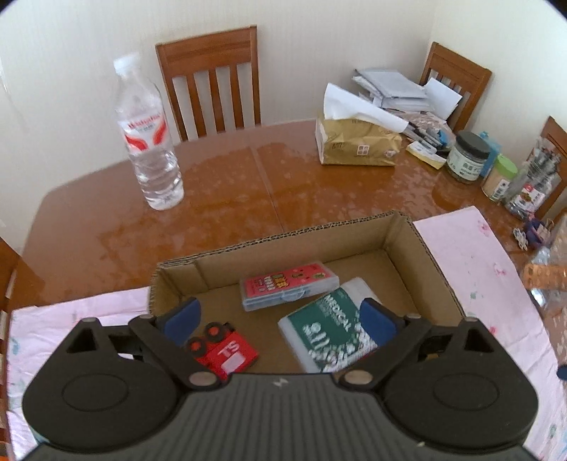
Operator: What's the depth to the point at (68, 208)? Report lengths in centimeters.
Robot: approx. 37.2 cm
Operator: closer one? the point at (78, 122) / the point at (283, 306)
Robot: the point at (283, 306)
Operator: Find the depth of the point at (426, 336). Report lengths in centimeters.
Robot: approx. 8.0 cm
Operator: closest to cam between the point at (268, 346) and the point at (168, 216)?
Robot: the point at (268, 346)
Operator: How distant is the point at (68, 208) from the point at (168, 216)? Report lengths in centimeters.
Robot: approx. 23.5 cm
